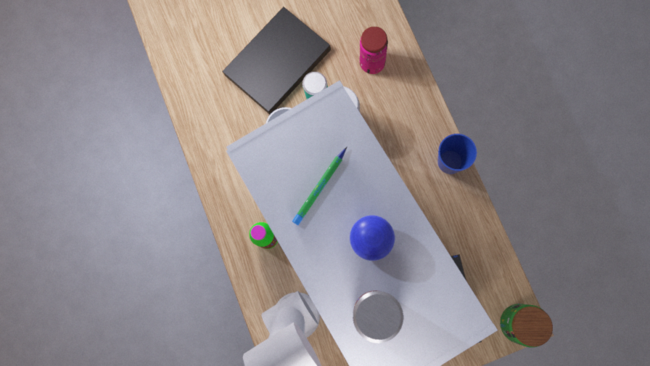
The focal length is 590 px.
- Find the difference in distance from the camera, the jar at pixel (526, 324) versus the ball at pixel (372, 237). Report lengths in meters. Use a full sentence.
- Along the depth axis, the jar at pixel (526, 324) lies beyond the ball at pixel (372, 237) by 0.35 m.
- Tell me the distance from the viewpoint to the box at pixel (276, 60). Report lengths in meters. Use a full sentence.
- The camera is separated from the box at pixel (276, 60) by 1.39 m.
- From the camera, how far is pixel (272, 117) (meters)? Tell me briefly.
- The camera is separated from pixel (272, 117) by 1.32 m.
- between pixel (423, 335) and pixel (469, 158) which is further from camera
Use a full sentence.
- Given pixel (423, 335) and pixel (469, 158), the farther one from the lens is pixel (469, 158).
